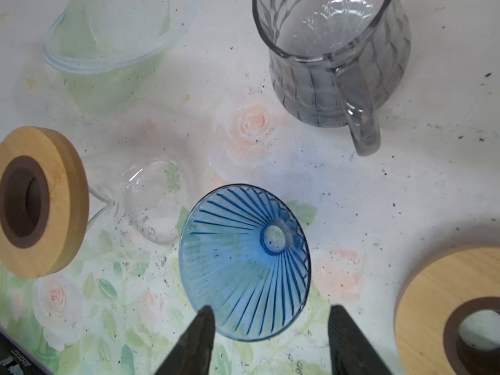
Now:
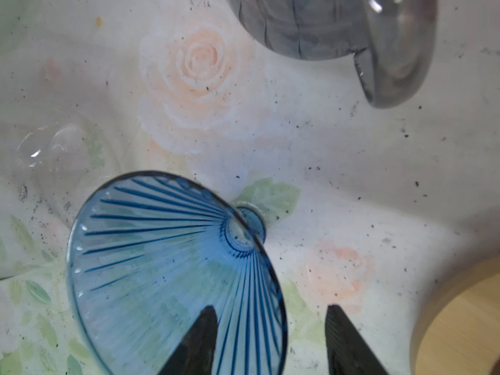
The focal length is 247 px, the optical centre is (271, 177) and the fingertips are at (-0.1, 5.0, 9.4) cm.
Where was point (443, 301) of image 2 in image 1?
[410, 279]
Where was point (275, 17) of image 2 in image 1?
[304, 106]
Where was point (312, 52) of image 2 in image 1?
[325, 123]
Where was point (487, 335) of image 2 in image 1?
[440, 302]
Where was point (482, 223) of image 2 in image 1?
[437, 231]
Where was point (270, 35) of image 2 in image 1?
[301, 113]
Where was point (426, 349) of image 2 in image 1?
[401, 313]
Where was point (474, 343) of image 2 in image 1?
[432, 308]
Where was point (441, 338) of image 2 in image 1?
[410, 304]
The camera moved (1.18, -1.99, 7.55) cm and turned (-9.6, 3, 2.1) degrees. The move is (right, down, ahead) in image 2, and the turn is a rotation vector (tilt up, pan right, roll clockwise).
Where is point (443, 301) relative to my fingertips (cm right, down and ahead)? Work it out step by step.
Match in image 1: (410, 279)
Lens distortion: small
With the camera's turn undone = (410, 279) rotated by (9.6, -3, -2.1) degrees = (390, 227)
Parallax in y = 227 - 301 = -74 px
Pixels from centre = 227 - 177 = 50 px
Depth = (focal length * move down - pixels from centre * move ahead) / parallax = (247 * (-1.99) - 50 * 7.55) / (-74) = (-491.53 - 377.5) / (-74) = -869.03 / (-74) = 11.7 cm
Right of the camera ≈ 8.1 cm
Down from the camera ≈ 5.5 cm
Offset = (right, down, depth) - fingertips = (8.1, 5.5, 11.7) - (-0.1, 5.0, 9.4) = (8.2, 0.5, 2.3) cm
Between the fingers? no
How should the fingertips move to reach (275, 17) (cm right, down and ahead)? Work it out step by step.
Match in image 1: (304, 106)
Lens distortion: small
With the camera's turn undone = (304, 106) rotated by (9.6, -3, -2.1) degrees = (289, 58)
Parallax in y = 58 - 17 = 41 px
Pixels from centre = 58 - 177 = -119 px
Depth = (focal length * move down - pixels from centre * move ahead) / parallax = (247 * (-1.99) - (-119) * 7.55) / 41 = (-491.53 - (-898.45)) / 41 = 406.92 / 41 = 9.9 cm
Right of the camera ≈ 0.2 cm
Down from the camera ≈ -6.0 cm
Offset = (right, down, depth) - fingertips = (0.2, -6.0, 9.9) - (-0.1, 5.0, 9.4) = (0.3, -11.0, 0.5) cm
Between the fingers? no
